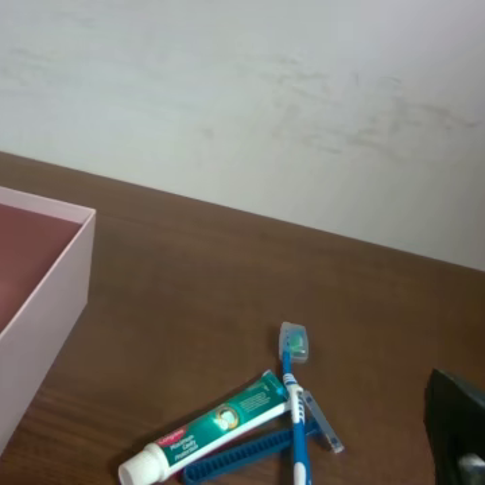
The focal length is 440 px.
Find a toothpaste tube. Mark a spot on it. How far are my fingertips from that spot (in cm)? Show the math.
Where the fingertips would meet: at (181, 402), depth ≈ 9.5 cm
Toothpaste tube: at (259, 403), depth ≈ 30.9 cm
Forward = object depth - fingertip depth = 30.9 - 9.5 = 21.4 cm
Right of the fingertips ≈ 5.5 cm
Down from the fingertips ≈ 8.0 cm
Total distance = √(forward² + right² + down²) = √(21.4² + 5.5² + 8.0²) = 23.5 cm
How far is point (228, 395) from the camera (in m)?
0.328
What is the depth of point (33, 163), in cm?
64.2
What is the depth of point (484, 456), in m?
0.075
